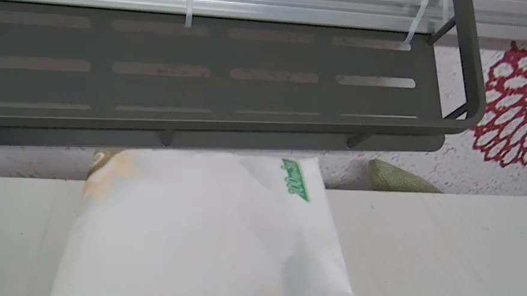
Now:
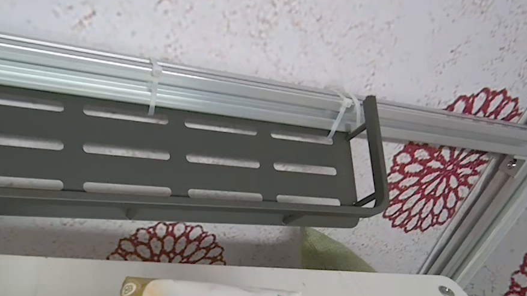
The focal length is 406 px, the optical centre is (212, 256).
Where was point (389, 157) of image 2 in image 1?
[485, 66]
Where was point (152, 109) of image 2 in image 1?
[189, 18]
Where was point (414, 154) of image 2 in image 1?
[518, 63]
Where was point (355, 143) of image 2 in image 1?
[439, 50]
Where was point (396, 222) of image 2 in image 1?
[490, 155]
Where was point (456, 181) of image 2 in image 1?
out of view
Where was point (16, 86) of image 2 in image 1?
[39, 1]
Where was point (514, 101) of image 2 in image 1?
out of view
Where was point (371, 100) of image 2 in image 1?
out of view
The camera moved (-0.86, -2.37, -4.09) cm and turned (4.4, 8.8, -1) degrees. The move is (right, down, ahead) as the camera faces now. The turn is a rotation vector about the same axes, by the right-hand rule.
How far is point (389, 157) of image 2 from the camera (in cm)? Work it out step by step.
Same point in image 1: (485, 66)
Lens distortion: small, but non-square pixels can throw off triangulation
Depth ≈ 47.1 cm
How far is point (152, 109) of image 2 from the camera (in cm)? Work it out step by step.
Same point in image 1: (189, 18)
Lens distortion: small, but non-square pixels can throw off triangulation
Depth ≈ 33.9 cm
